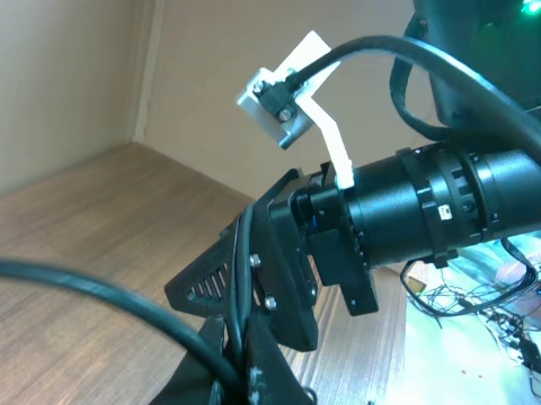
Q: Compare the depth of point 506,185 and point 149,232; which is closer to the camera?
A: point 506,185
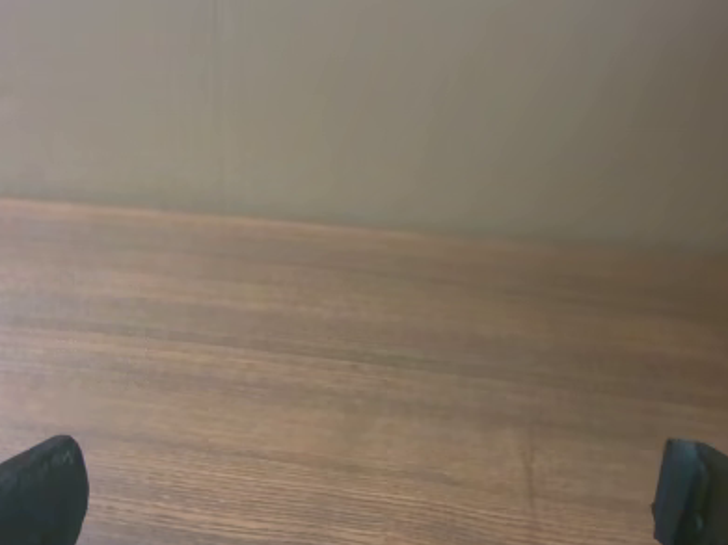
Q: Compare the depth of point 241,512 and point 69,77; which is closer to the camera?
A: point 241,512
